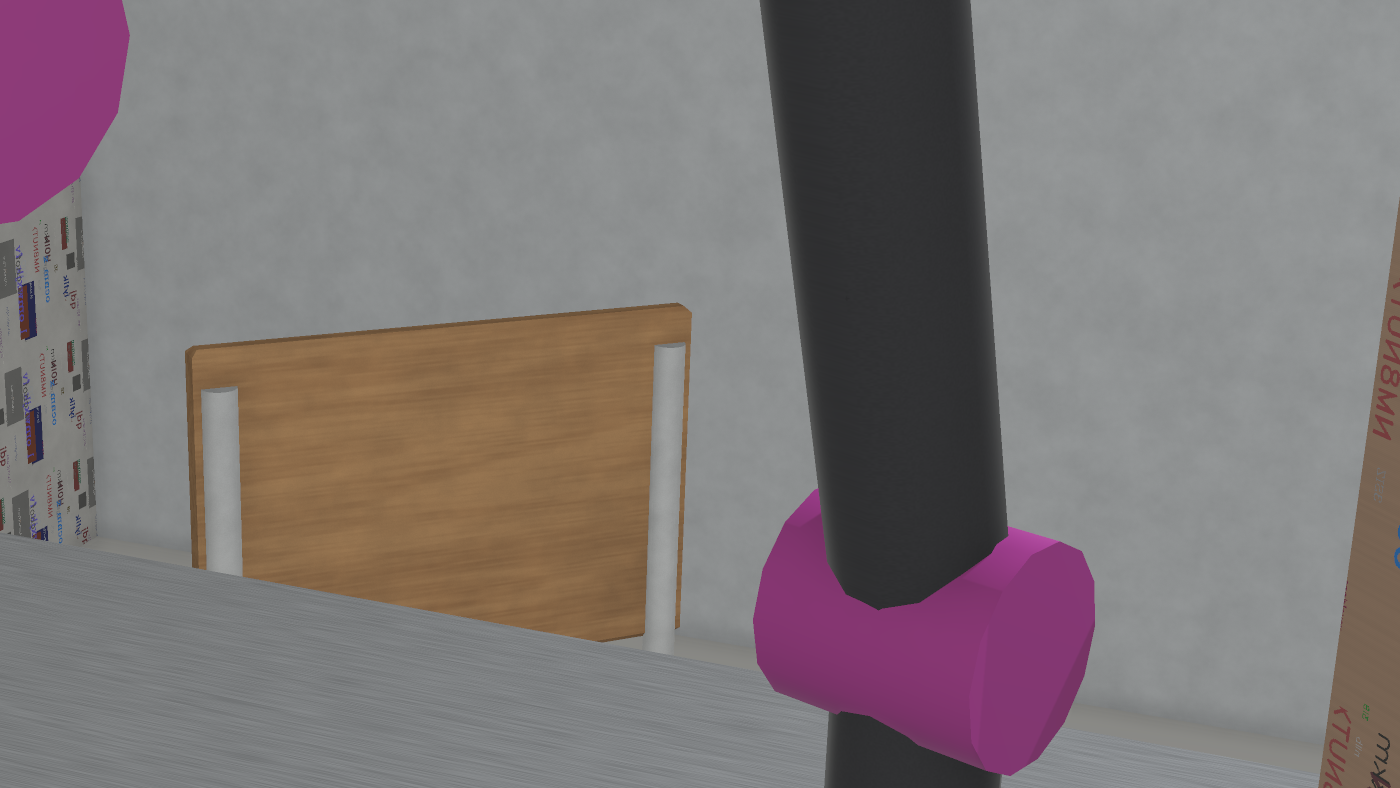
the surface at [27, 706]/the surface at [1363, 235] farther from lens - The surface at [1363, 235].
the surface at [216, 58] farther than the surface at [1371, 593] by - 260.3 centimeters.
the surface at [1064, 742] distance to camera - 81.8 centimeters.
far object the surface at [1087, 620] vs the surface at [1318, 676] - The surface at [1318, 676].
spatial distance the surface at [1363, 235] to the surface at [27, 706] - 226.6 centimeters.
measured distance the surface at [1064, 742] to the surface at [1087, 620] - 28.2 centimeters.
